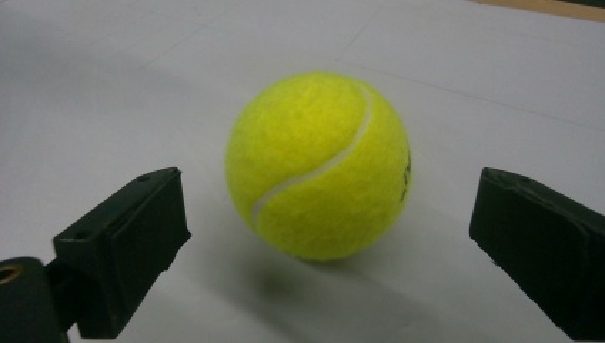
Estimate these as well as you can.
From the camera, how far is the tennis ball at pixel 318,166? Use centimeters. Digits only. 8.3
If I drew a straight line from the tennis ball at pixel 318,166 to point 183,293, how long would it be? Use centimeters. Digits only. 7.8
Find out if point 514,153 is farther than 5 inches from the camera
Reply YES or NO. YES
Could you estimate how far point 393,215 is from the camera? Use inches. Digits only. 3.8
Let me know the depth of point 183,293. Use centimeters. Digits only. 11.8
